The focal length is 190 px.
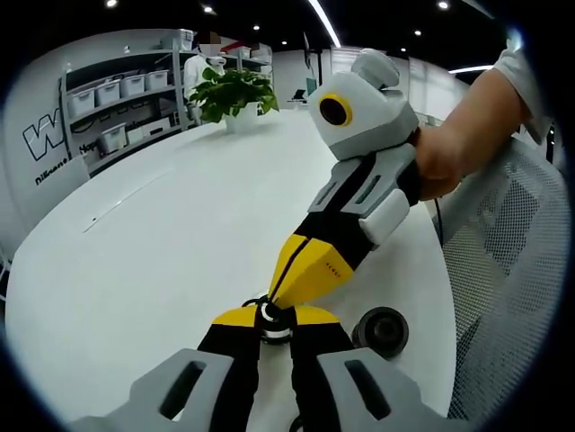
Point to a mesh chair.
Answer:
(503, 298)

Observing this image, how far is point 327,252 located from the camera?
0.095 metres

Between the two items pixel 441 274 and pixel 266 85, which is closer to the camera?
pixel 441 274

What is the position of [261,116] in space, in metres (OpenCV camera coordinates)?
(-0.140, -0.705, 1.178)

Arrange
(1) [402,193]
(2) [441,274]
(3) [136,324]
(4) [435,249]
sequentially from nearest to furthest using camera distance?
(1) [402,193] → (3) [136,324] → (2) [441,274] → (4) [435,249]

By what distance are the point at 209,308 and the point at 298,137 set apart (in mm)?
584

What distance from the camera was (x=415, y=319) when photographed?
116 millimetres

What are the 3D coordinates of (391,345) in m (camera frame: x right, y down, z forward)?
(0.072, 0.084, 0.090)

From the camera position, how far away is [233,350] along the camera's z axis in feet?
0.200

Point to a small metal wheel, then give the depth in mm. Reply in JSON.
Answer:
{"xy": [271, 327], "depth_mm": 112}

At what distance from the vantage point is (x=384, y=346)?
0.090 metres

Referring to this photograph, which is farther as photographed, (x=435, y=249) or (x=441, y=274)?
(x=435, y=249)

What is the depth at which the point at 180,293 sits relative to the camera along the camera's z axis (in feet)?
0.488

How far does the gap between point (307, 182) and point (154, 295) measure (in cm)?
27.5

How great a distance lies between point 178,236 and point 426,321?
0.284 meters

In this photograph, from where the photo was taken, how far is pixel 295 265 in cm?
10.7

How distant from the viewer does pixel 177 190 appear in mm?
320

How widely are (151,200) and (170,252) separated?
17.4 cm

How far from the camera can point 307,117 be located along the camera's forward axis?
1.063m
